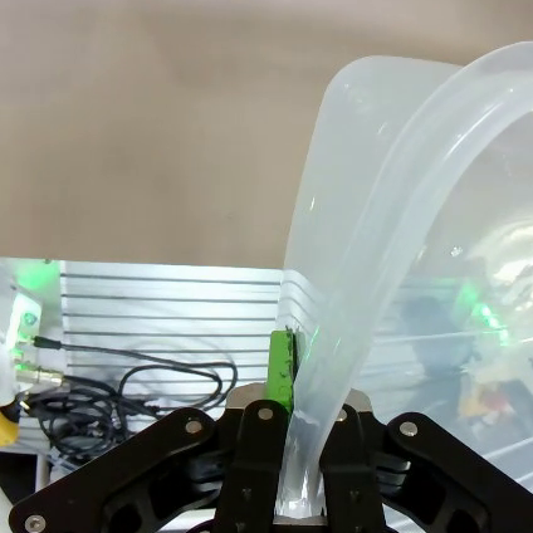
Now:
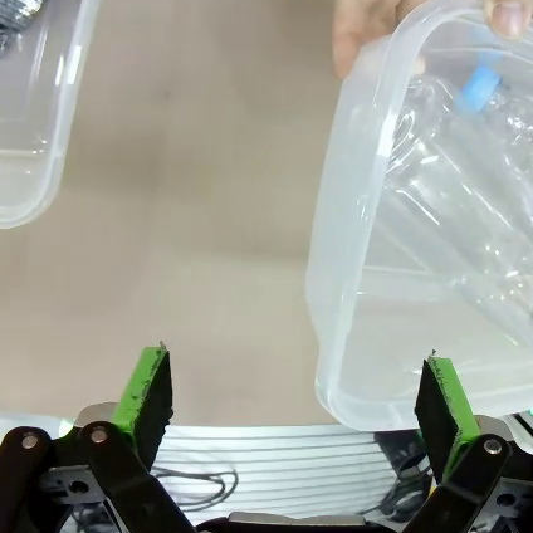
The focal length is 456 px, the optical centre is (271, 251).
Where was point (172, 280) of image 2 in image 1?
[136, 35]
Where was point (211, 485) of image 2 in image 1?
[206, 384]
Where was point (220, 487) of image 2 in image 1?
[216, 385]
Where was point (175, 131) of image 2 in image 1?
out of view
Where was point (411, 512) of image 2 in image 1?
hidden
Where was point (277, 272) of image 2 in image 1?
[276, 27]
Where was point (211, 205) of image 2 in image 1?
out of view
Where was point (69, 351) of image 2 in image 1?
[1, 149]
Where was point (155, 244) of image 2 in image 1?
out of view
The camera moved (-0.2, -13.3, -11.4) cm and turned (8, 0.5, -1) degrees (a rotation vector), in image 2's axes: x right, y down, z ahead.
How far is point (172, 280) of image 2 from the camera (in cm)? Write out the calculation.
Match in image 1: (136, 35)
Lens distortion: too large to triangulate
Estimated depth ≈ 40.2 cm
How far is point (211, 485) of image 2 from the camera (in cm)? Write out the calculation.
Match in image 1: (206, 384)
Lens distortion: too large to triangulate
Estimated depth ≈ 74.0 cm
